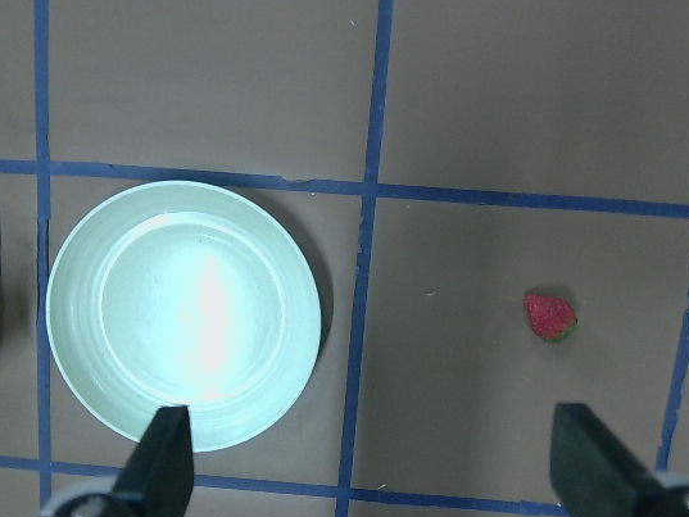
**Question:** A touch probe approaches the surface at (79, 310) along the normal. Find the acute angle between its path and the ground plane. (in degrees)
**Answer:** 63°

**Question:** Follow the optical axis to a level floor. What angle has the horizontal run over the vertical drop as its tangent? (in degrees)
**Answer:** 9°

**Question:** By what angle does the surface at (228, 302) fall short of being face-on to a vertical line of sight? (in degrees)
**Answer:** 2°

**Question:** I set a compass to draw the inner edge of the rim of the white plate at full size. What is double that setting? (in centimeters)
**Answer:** 19 centimeters

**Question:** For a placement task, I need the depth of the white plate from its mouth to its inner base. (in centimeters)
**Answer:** 2 centimeters

